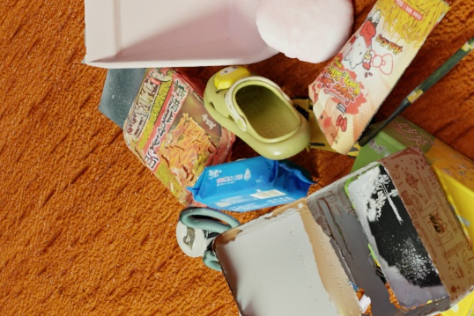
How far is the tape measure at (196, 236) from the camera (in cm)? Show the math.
Endpoints: (177, 223), (214, 238)
Physical size: about 6.1 cm
Apparent size = sqrt((214 - 177)^2 + (238 - 223)^2) = 40 px
Focal length: about 810 px
Depth = focal length * physical size / apparent size = 810 * 6.1 / 40 = 123.5 cm
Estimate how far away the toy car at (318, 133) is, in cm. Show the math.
Endpoints: (291, 99), (357, 156)
Physical size: about 11.0 cm
Apparent size = sqrt((357 - 291)^2 + (156 - 99)^2) = 87 px
Depth = focal length * physical size / apparent size = 810 * 11.0 / 87 = 102.4 cm
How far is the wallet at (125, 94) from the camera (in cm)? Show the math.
Endpoints: (145, 68), (121, 128)
Physical size: about 10.1 cm
Apparent size = sqrt((145 - 121)^2 + (128 - 68)^2) = 65 px
Depth = focal length * physical size / apparent size = 810 * 10.1 / 65 = 125.9 cm
